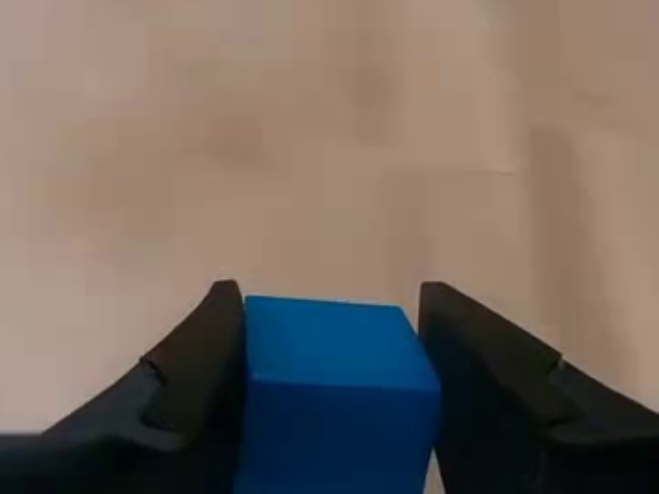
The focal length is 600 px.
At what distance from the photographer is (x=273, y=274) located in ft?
0.572

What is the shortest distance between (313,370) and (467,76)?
16.4 cm

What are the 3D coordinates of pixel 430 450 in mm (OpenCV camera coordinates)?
(14, 29, 90)

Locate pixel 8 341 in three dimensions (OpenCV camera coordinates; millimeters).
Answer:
(-83, 25, 149)

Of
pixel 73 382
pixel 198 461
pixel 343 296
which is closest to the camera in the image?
pixel 198 461

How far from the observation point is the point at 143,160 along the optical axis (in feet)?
0.577

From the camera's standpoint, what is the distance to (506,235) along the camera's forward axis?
0.200 meters

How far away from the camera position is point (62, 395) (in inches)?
5.84

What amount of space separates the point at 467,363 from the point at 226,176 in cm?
11.7

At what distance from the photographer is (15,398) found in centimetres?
14.5

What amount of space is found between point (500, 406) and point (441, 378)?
17 millimetres

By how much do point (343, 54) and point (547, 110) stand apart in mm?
77

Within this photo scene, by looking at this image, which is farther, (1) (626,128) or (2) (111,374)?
(1) (626,128)

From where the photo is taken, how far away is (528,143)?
216 mm

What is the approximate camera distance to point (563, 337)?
0.633 ft

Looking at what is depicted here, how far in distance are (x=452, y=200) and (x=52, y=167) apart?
0.410ft

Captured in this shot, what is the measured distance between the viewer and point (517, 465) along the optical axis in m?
0.071

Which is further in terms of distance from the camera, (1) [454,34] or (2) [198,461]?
(1) [454,34]

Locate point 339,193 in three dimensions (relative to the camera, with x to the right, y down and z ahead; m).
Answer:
(0.003, -0.017, 0.189)

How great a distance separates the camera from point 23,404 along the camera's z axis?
0.476 ft

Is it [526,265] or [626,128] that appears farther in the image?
[626,128]

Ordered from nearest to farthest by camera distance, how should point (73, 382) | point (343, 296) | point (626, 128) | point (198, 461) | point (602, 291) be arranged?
point (198, 461), point (73, 382), point (343, 296), point (602, 291), point (626, 128)

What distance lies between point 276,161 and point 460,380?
0.118m
